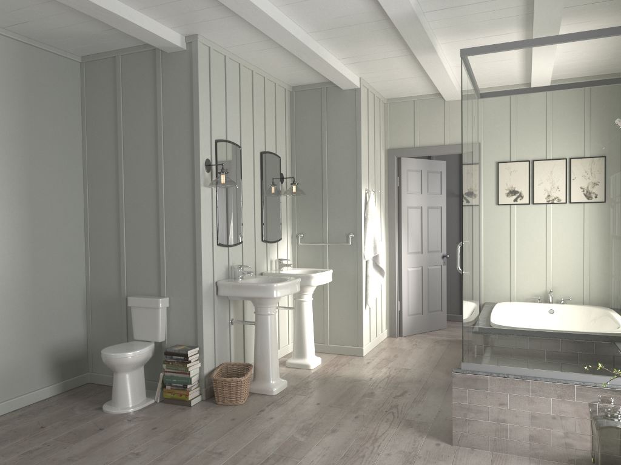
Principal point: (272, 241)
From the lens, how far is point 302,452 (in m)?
3.15

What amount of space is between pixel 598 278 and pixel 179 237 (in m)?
2.80

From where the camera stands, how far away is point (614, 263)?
287 cm

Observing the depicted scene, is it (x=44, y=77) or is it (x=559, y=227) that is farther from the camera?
(x=44, y=77)

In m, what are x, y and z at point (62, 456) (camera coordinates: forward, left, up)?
(3.14, 1.23, -1.27)

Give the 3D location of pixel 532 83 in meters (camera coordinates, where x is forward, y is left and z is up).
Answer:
(3.00, -1.46, 0.88)

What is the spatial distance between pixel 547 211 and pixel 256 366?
2.42 metres

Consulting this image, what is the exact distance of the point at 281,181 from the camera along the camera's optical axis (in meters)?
5.35

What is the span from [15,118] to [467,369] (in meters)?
3.57

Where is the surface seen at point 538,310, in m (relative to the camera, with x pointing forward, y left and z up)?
(3.03, -1.50, -0.40)

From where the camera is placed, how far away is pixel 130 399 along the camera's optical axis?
3936 mm

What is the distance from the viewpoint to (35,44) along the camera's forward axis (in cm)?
410

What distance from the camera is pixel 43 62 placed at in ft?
13.7

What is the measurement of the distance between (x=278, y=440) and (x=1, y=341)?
211 cm

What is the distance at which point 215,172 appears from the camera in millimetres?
4242

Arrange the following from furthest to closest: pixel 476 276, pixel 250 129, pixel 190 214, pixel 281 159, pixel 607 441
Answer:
pixel 281 159 > pixel 250 129 > pixel 190 214 > pixel 476 276 > pixel 607 441

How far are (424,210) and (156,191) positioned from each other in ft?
11.6

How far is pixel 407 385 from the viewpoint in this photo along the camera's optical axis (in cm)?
442

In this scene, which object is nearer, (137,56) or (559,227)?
(559,227)

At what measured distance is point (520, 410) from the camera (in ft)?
10.0

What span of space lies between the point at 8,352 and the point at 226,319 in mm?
1637

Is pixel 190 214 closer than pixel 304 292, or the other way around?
pixel 190 214

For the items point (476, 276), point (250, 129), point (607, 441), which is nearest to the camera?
point (607, 441)
